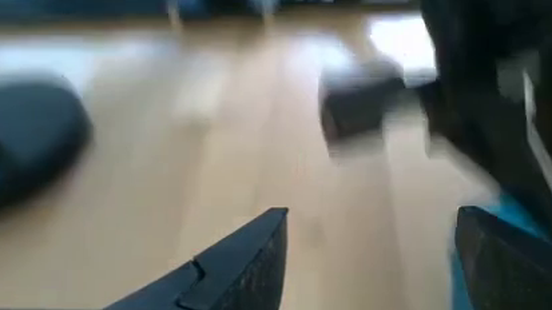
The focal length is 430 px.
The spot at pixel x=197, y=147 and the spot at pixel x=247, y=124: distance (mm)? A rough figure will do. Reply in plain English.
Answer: I get 46 millimeters.
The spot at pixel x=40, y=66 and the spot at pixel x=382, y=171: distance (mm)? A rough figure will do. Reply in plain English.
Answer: I get 377 millimeters.
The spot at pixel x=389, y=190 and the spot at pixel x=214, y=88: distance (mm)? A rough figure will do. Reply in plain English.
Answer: I get 197 millimeters.
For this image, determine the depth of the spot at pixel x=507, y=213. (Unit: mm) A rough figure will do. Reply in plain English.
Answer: It's roughly 194 millimeters from the lens.
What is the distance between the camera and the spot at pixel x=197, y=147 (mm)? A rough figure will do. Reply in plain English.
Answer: Looks like 355 millimeters.
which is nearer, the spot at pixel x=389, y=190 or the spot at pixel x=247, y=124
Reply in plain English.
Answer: The spot at pixel x=389, y=190 is nearer the lens.
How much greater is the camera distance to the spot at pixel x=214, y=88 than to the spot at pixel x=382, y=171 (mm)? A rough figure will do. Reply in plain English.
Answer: 98 millimeters behind.
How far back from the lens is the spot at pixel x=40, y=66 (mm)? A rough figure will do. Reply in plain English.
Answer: I'd say 477 millimeters.
